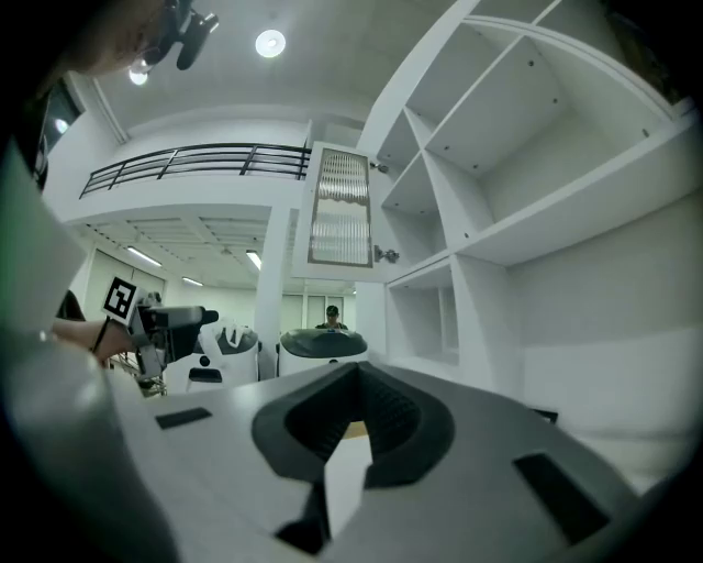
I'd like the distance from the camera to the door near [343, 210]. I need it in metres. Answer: 0.573
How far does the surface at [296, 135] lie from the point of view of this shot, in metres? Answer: 2.540
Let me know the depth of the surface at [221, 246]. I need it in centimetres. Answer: 280.0
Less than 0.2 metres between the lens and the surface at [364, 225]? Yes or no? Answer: no
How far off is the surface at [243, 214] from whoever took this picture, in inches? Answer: 69.8
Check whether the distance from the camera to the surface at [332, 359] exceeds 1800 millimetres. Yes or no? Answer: no
